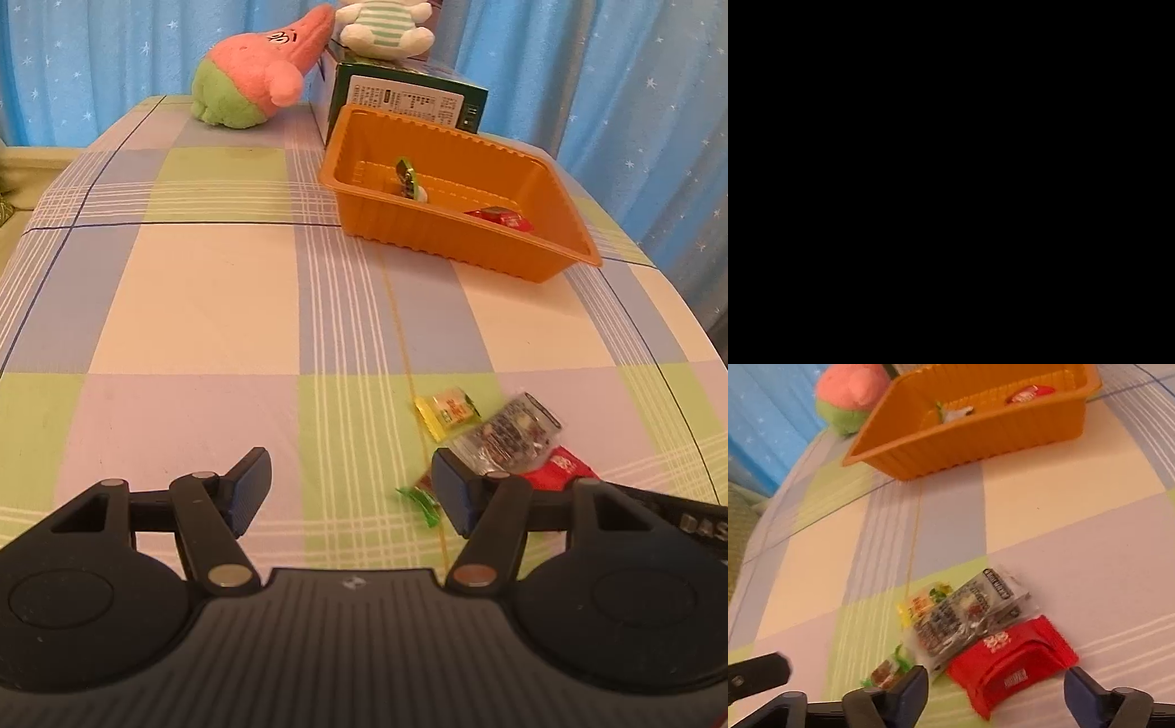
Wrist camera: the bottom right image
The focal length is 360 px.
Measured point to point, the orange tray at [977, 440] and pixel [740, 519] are 117 cm apart.
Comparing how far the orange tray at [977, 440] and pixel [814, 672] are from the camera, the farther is the orange tray at [977, 440].
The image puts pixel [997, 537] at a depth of 28 cm.
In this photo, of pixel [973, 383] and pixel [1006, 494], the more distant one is pixel [973, 383].
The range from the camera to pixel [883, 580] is 32 cm.
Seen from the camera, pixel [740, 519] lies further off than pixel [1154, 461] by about 92 cm.
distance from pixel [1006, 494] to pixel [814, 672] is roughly 23 cm
